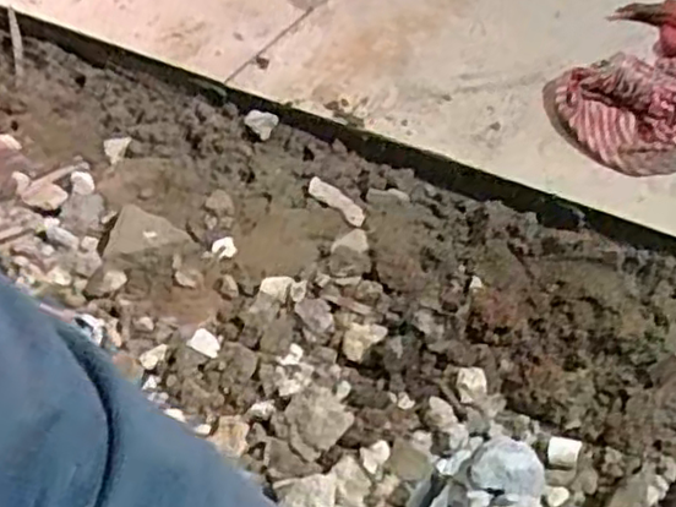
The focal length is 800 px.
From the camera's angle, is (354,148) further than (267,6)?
No

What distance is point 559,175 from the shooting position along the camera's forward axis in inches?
24.55

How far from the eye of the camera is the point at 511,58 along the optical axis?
2.501 feet

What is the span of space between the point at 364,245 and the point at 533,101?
0.21m

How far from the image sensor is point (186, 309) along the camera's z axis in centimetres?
62.9

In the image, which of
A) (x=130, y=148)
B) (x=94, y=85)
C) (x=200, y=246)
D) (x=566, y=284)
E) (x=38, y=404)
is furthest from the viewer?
(x=94, y=85)

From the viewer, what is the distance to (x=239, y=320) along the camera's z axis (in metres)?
0.60

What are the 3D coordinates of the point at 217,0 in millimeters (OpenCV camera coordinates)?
(-129, -274, 887)

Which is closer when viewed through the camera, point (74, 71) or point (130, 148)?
point (130, 148)

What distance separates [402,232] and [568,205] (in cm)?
13.7

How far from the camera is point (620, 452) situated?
49.9cm

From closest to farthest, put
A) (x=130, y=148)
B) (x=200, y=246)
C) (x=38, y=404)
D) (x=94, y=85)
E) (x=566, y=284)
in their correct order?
(x=38, y=404) < (x=566, y=284) < (x=200, y=246) < (x=130, y=148) < (x=94, y=85)

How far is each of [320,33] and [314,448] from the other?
46.8 cm

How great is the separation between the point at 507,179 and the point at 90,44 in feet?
1.52

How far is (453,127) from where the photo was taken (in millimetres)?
696

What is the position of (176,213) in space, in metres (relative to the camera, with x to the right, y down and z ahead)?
(-0.134, -0.033, 0.691)

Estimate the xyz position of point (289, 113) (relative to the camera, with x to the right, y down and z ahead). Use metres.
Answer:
(-0.043, -0.127, 0.737)

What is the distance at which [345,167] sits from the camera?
2.318ft

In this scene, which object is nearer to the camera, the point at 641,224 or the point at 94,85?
the point at 641,224

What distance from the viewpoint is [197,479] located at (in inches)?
9.49

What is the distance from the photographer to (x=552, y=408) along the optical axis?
0.53 metres

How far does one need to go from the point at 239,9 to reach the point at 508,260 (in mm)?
437

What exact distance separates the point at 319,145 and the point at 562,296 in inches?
10.46
